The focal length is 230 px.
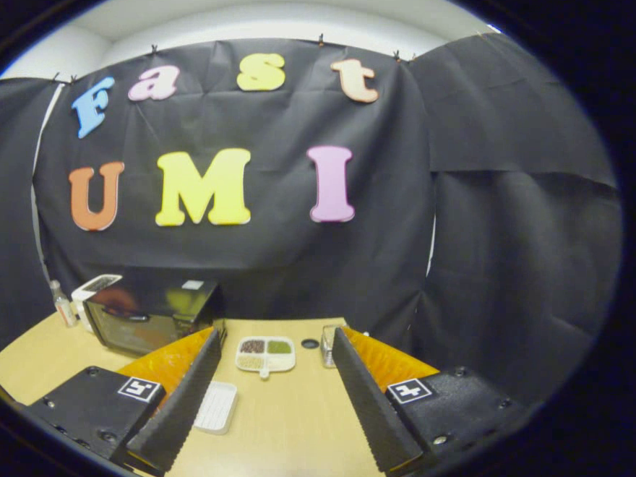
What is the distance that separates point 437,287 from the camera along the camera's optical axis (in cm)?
81.7

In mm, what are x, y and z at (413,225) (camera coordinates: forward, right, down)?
(876, 386, -58)

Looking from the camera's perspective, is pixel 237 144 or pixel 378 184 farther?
pixel 378 184

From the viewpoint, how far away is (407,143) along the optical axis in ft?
2.72

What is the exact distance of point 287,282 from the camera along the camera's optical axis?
2.733ft

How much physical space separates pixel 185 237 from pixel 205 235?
7.8 cm

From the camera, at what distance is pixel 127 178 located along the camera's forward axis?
0.63 meters

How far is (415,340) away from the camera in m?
0.88

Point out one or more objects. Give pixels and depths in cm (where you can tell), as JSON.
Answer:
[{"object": "small clear container", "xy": [327, 343]}, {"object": "small clear bottle", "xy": [63, 304]}, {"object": "white divided plate", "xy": [265, 355], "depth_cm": 52.9}, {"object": "flat white rectangular tray", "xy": [215, 407], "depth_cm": 31.6}, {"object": "toaster oven", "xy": [148, 316], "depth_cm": 36.6}, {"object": "light wooden table", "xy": [290, 426]}]

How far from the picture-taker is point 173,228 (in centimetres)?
71.8

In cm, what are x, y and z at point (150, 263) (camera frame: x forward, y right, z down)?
(70.1, -61.8, 10.7)

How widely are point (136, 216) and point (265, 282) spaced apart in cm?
57.1

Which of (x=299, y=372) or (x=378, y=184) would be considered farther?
(x=378, y=184)

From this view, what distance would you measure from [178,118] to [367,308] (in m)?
1.16

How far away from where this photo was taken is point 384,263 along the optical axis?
35.29 inches

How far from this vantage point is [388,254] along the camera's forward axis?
89.3 cm

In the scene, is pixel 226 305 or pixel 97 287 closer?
pixel 97 287

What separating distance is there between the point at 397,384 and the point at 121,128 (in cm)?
112.4
